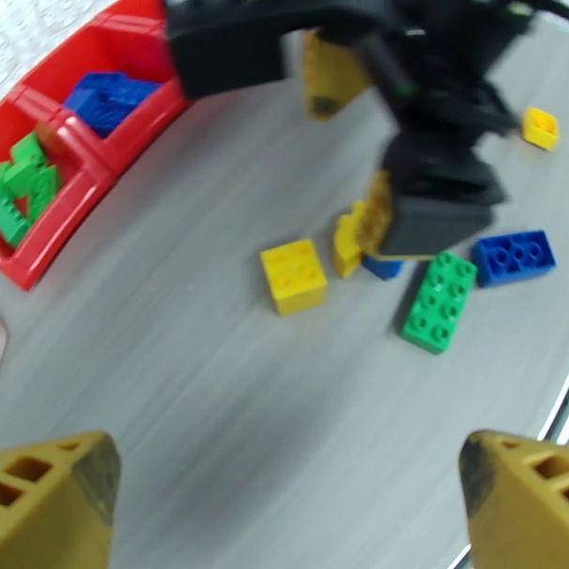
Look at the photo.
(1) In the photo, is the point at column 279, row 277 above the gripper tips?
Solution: Yes.
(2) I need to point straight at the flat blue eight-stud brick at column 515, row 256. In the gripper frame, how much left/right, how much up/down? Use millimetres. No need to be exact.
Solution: It's 172 mm to the right and 21 mm down.
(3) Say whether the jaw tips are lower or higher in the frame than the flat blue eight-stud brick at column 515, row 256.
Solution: The jaw tips are lower in the frame.
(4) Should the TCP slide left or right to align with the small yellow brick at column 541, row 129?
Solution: For the small yellow brick at column 541, row 129, it's right.
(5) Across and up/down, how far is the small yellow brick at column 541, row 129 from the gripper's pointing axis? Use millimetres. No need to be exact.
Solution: The sideways and vertical offset from the gripper's axis to the small yellow brick at column 541, row 129 is 246 mm to the right and 72 mm up.
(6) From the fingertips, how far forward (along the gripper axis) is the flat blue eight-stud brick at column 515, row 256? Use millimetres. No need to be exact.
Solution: Roughly 170 mm ahead of the tips.
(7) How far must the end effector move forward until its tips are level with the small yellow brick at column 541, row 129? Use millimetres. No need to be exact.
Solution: Something like 259 mm.
